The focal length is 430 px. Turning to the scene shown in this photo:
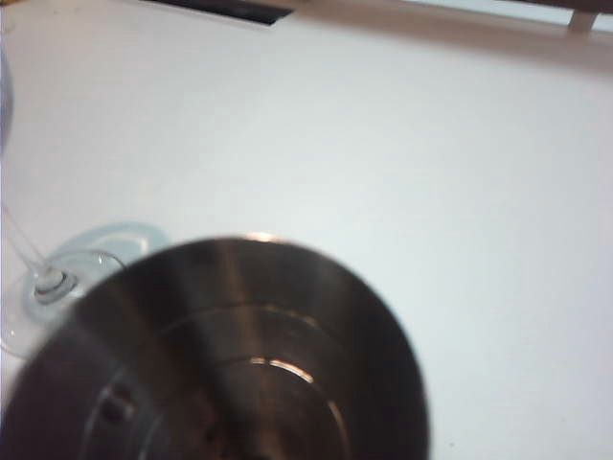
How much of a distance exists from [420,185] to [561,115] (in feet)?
0.494

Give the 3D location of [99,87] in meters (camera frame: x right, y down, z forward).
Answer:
(-0.212, -0.140, 0.436)

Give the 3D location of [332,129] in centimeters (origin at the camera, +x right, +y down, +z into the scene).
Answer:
(1.7, -8.2, 36.2)

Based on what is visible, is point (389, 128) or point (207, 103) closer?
point (389, 128)

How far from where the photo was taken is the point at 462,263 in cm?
25.6

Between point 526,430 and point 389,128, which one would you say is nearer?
point 526,430

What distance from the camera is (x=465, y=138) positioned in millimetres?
342

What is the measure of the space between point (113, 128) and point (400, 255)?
0.275 m

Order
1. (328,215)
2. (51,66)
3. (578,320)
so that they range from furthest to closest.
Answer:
(51,66) > (328,215) > (578,320)

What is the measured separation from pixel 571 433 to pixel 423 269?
4.06 inches

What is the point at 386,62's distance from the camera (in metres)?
0.440

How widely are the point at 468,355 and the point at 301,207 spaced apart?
14.1 cm

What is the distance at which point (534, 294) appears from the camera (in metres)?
0.237

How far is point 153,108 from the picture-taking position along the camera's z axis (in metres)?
0.401

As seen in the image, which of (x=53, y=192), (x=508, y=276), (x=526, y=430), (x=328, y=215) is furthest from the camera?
(x=53, y=192)

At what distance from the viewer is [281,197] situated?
30.5 cm

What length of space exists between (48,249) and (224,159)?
0.443 ft

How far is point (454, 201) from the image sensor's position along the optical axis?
0.293 metres

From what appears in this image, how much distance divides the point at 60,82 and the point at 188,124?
0.573ft

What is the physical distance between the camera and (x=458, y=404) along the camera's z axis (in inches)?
7.78

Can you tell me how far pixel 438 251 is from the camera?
26.3 centimetres

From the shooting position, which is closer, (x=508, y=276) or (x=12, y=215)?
(x=508, y=276)

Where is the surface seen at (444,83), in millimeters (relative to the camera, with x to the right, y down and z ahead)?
(123, -133, 403)
